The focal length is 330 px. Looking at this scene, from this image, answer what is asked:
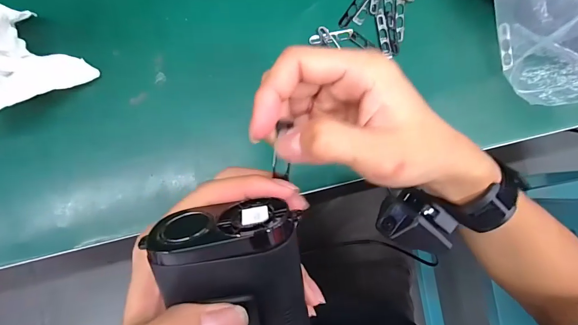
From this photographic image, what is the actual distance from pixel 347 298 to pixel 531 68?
0.984 feet

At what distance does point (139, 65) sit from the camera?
11.41 inches

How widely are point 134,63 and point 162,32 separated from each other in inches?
1.47

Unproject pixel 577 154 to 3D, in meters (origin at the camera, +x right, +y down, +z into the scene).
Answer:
(0.905, -0.027, 1.019)

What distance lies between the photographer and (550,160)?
106.6cm

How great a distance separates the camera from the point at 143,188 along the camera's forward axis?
0.286 m

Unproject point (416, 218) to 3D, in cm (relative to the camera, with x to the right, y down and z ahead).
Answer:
(8.9, 3.9, 23.1)

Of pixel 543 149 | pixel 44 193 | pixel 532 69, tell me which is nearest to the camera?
pixel 44 193

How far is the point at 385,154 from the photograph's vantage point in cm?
16.1

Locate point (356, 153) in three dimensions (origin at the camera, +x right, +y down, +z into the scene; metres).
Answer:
(0.032, -0.004, 0.157)

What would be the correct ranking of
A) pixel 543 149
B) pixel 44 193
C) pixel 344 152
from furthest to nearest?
1. pixel 543 149
2. pixel 44 193
3. pixel 344 152

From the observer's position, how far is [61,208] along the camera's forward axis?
0.893 ft

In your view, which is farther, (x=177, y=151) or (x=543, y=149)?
(x=543, y=149)

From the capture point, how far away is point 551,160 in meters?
1.065

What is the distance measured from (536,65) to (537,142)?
961 mm

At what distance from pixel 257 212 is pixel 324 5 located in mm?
240

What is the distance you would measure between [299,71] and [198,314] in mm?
118

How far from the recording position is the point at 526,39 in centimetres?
30.5

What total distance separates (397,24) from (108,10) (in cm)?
26.7

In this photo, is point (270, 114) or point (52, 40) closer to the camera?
point (270, 114)

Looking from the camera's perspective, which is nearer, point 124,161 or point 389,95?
point 389,95

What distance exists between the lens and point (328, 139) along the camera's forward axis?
0.498 ft

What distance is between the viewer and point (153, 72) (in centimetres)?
29.1
